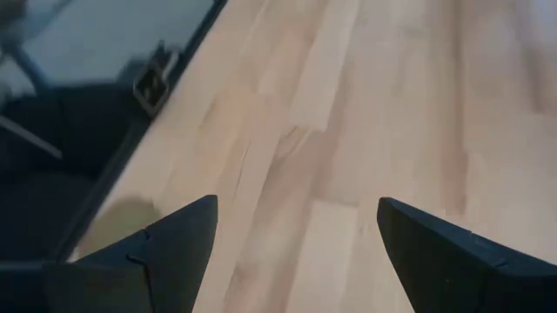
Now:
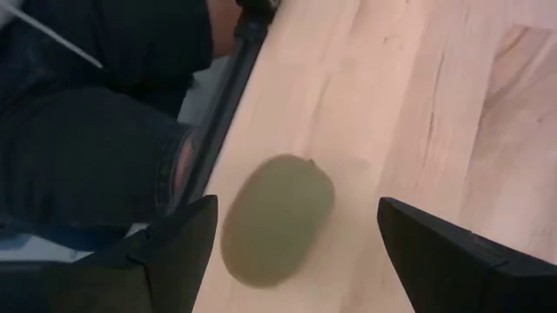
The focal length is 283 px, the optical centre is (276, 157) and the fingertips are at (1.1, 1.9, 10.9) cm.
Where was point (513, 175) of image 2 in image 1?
[282, 206]
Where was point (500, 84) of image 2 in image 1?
[280, 156]
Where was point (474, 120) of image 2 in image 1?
[264, 175]
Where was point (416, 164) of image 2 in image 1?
[227, 202]
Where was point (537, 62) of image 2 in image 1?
[300, 144]
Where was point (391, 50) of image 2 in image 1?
[221, 138]
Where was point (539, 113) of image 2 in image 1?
[299, 171]
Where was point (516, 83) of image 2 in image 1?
[288, 155]
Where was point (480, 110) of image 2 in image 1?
[268, 169]
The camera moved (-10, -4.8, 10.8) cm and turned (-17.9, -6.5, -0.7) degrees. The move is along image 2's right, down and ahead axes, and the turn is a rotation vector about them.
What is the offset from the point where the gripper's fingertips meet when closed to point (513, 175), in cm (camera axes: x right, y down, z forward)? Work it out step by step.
Match in image 1: (282, 206)
Lens distortion: small
With the camera's turn undone = (282, 206) rotated by (17.9, 6.5, 0.7) degrees = (314, 117)
Disparity in x = 314 - 513 = -199 px
Pixels from centre = 314 - 276 = 38 px
Depth = (focal length * move right - pixels from centre * move ahead) / disparity = (283 * (-10) - 38 * 10.8) / (-199) = (-2830 - 410.4) / (-199) = -3240.4 / (-199) = 16.3 cm
Right of the camera ≈ 13.9 cm
Down from the camera ≈ 1.0 cm
From the fingertips = (right, down, depth) - fingertips = (13.9, 1.0, 16.3) - (1.1, 1.9, 10.9) = (12.8, -0.9, 5.4) cm
Is that point where the fingertips would close? no
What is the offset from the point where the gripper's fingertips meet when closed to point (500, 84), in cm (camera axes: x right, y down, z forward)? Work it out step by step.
Match in image 1: (280, 156)
Lens distortion: small
With the camera's turn undone = (280, 156) rotated by (17.9, 6.5, 0.7) degrees = (314, 64)
Disparity in x = 314 - 500 = -186 px
Pixels from centre = 314 - 276 = 38 px
Depth = (focal length * move right - pixels from centre * move ahead) / disparity = (283 * (-10) - 38 * 10.8) / (-186) = (-2830 - 410.4) / (-186) = -3240.4 / (-186) = 17.4 cm
Right of the camera ≈ 14.0 cm
Down from the camera ≈ -4.6 cm
From the fingertips = (right, down, depth) - fingertips = (14.0, -4.6, 17.4) - (1.1, 1.9, 10.9) = (12.9, -6.5, 6.5) cm
Is that point where the fingertips would close? no
